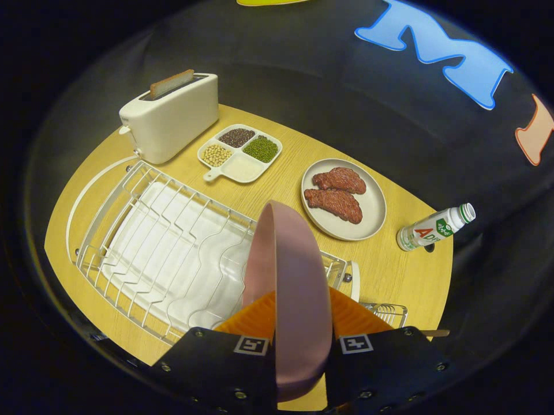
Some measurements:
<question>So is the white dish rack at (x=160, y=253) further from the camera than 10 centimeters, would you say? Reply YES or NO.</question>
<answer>YES.</answer>
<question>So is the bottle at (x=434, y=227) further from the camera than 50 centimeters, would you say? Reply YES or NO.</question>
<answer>NO.</answer>
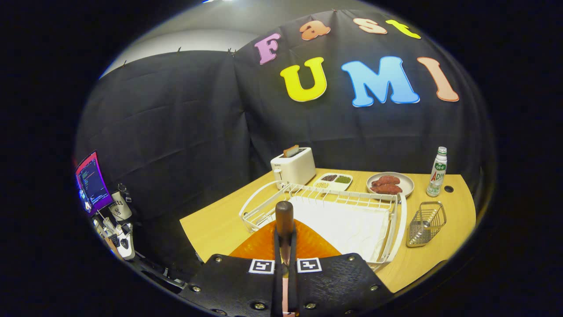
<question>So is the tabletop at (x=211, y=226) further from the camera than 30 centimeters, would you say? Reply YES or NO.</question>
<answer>YES.</answer>
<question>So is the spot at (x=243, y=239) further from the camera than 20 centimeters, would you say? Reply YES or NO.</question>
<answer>YES.</answer>
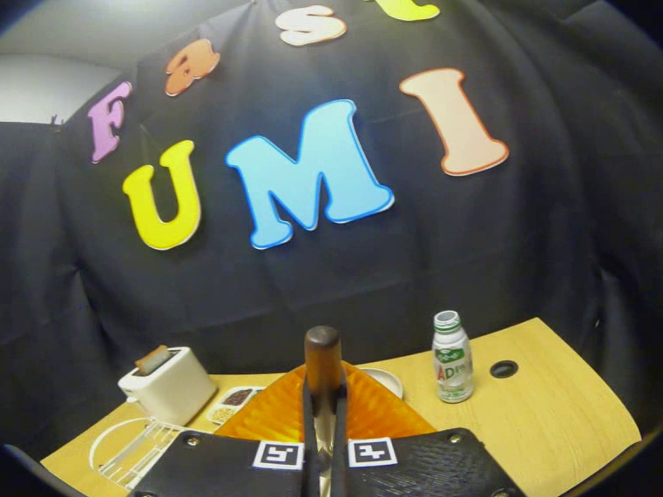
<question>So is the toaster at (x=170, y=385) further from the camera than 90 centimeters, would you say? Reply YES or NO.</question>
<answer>NO.</answer>
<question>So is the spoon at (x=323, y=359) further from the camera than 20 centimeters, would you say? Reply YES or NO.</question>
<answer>NO.</answer>
